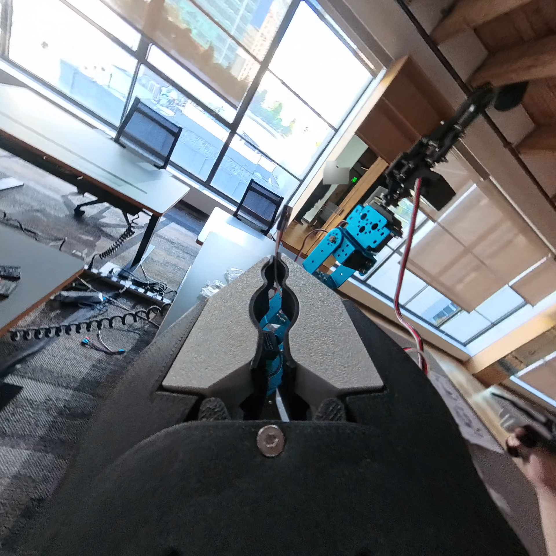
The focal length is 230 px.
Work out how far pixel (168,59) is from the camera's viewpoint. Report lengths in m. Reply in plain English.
The camera is 2.74 meters from pixel (168,59).
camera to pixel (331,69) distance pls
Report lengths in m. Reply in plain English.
About 2.86 meters.
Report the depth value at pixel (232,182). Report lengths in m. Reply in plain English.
It's roughly 3.51 meters from the lens.
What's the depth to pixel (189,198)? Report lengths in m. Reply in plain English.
Depth: 3.30 meters.
